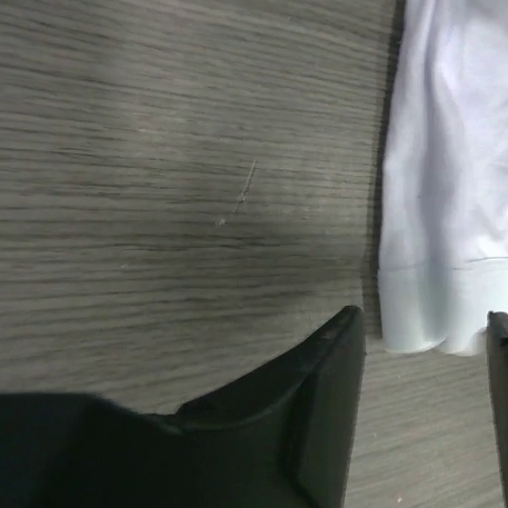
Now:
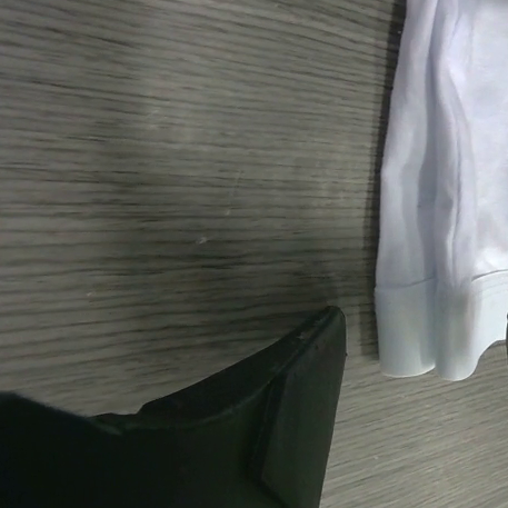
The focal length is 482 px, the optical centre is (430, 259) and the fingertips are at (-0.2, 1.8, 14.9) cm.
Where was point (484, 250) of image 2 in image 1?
[476, 239]
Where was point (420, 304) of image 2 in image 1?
[421, 285]
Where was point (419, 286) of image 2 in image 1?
[420, 269]
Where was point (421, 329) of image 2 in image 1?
[422, 308]
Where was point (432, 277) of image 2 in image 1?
[432, 261]
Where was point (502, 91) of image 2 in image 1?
[491, 96]
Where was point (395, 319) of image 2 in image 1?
[397, 299]
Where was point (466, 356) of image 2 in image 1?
[464, 332]
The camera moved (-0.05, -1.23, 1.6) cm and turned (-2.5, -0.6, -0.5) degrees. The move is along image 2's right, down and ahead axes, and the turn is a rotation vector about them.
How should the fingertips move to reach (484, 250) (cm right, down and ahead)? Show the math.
In image 1: (476, 239)
Lens distortion: small
Corrected for the turn = (476, 239) rotated by (2.5, 0.6, 0.5) degrees = (481, 218)
Shift in y = 218 - 250 = -32 px
Pixels from centre = 218 - 259 = -41 px
Depth = (focal length * move down - pixels from centre * move ahead) / shift = (482 * (-1.23) - (-41) * 1.6) / (-32) = (-592.86 - (-65.6)) / (-32) = -527.26 / (-32) = 16.5 cm
Right of the camera = (x - centre x) * depth / focal length = (484 - 430) * 16.5 / 482 = 1.8 cm
Down from the camera = (y - centre y) * depth / focal length = (250 - 259) * 16.5 / 482 = -0.3 cm
From the fingertips = (right, down, depth) - fingertips = (1.8, -0.3, 16.5) - (-0.2, 1.8, 14.9) = (2.0, -2.1, 1.6) cm
If I closed now, would that point be between the fingertips? no
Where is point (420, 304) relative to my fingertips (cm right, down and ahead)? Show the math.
In image 1: (421, 285)
Lens distortion: small
Corrected for the turn = (421, 285) rotated by (2.5, 0.6, 0.5) degrees = (426, 264)
Shift in y = 264 - 304 = -40 px
Pixels from centre = 264 - 259 = 5 px
Depth = (focal length * move down - pixels from centre * move ahead) / shift = (482 * (-1.23) - 5 * 1.6) / (-40) = (-592.86 - 8) / (-40) = -600.86 / (-40) = 15.0 cm
Right of the camera = (x - centre x) * depth / focal length = (420 - 430) * 15.0 / 482 = -0.3 cm
Down from the camera = (y - centre y) * depth / focal length = (304 - 259) * 15.0 / 482 = 1.4 cm
From the fingertips = (right, down, depth) - fingertips = (-0.3, 1.4, 15.0) - (-0.2, 1.8, 14.9) = (-0.1, -0.4, 0.1) cm
If I closed now, would that point be between the fingertips? yes
